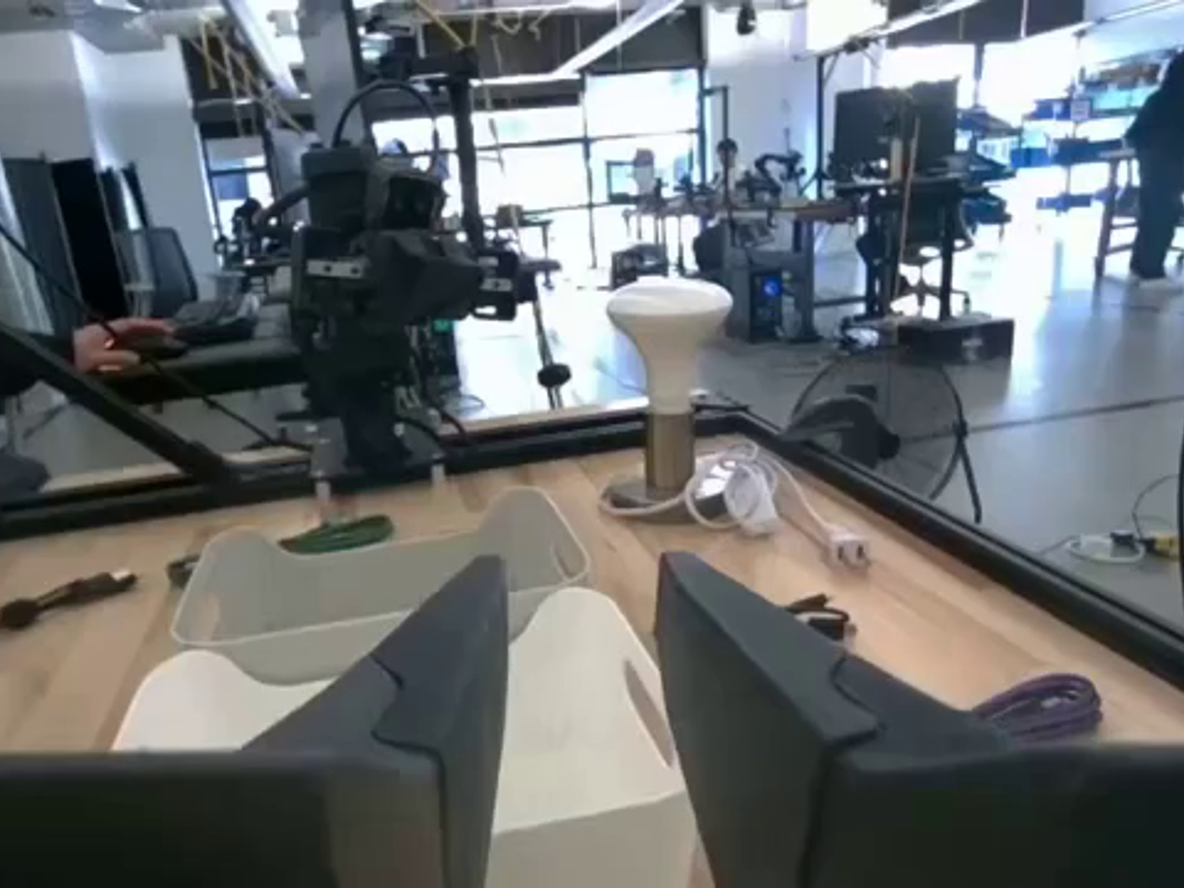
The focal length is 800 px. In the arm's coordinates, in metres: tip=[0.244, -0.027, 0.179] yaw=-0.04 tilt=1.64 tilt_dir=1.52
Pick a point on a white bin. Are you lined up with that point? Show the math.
White bin: pixel (339, 593)
Spot straight below the gripper: below the picture
Offset right in the picture ≈ -0.128 m
Offset up in the picture ≈ 0.338 m
Picture right, in the arm's axes = (cos(yaw), sin(yaw)) = (cos(-0.04), sin(-0.04)) = (0.999, -0.040)
Picture up, in the arm's axes = (-sin(yaw), cos(yaw)) = (0.040, 0.999)
Move = offset right * picture right + offset up * picture up = -0.128 * (0.999, -0.040) + 0.338 * (0.040, 0.999) = (-0.114, 0.343) m
New position = tip + move = (0.244, -0.027) + (-0.114, 0.343) = (0.130, 0.316) m
Length of the move = sqrt((-0.114)^2 + 0.343^2) = 0.361 m
Lined up (within 0.02 m)? 0.361 >= 0.02, so no
